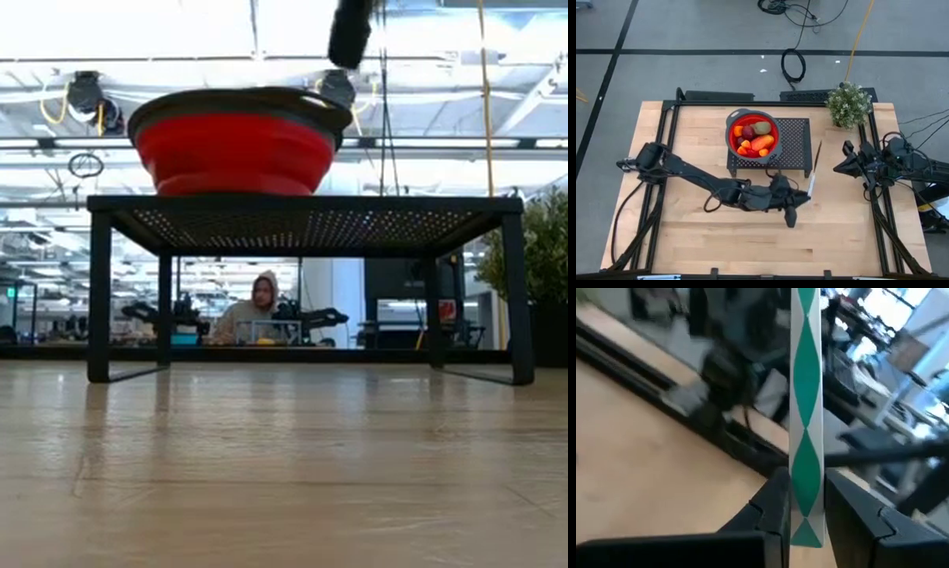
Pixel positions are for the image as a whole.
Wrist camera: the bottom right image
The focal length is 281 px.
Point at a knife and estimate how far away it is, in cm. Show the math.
Position in the image: (805, 401)
Opposite edges: (789, 410), (823, 409)
Size in pixels = sqrt((823 - 789)^2 + (410 - 409)^2) = 34 px
Real size: about 1.2 cm
Distance from the camera = focal length * real size / size in pixels = 281 * 1.2 / 34 = 9.9 cm
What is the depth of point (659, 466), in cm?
38.6
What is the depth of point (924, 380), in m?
3.728
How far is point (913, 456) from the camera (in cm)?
39.1
